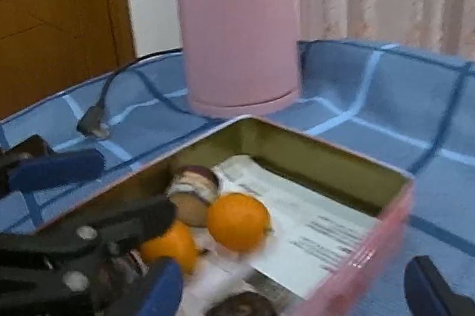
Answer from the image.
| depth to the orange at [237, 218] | 206 mm |
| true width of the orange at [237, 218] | 37 mm |
